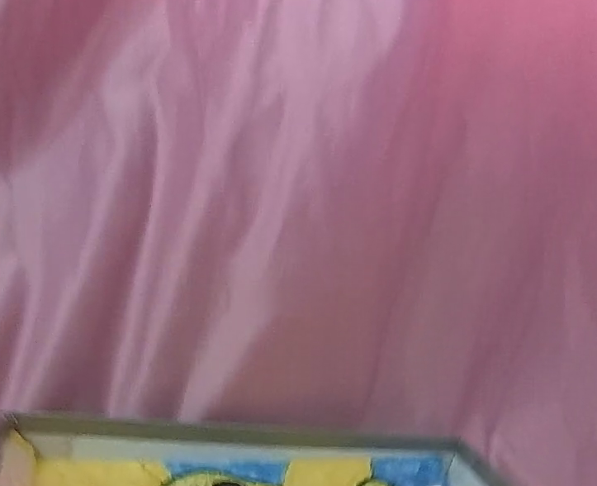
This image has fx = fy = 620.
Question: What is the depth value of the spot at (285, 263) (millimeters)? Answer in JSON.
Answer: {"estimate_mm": 407}

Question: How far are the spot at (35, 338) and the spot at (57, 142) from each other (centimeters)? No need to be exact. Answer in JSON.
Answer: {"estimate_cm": 16}

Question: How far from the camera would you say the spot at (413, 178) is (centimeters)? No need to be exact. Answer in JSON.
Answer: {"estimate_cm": 45}

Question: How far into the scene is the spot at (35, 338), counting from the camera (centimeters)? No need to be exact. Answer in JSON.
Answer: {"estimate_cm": 40}

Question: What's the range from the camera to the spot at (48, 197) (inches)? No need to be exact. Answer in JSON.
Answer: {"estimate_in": 17}

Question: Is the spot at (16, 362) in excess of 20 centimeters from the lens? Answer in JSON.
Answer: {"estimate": true}

